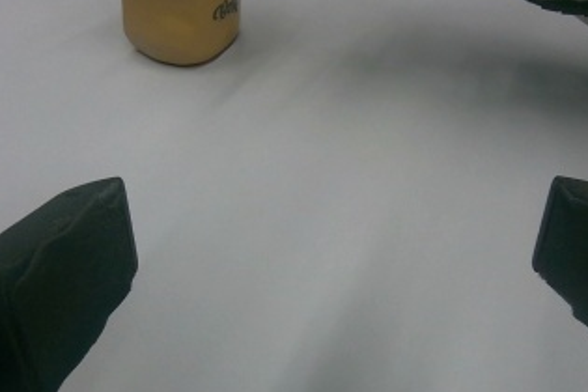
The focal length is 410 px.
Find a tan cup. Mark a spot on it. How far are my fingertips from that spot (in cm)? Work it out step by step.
Where the fingertips would meet: at (342, 214), depth: about 11.2 cm
Tan cup: at (182, 15), depth: about 25.0 cm
Forward = object depth - fingertip depth = 25.0 - 11.2 = 13.8 cm
Right of the fingertips: about -8.7 cm
Down from the fingertips: about -12.1 cm
Total distance = sqrt(forward^2 + right^2 + down^2) = sqrt(13.8^2 + (-8.7)^2 + (-12.1)^2) = 20.3 cm
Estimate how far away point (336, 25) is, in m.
0.343
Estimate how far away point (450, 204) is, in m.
0.222
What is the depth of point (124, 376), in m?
0.147
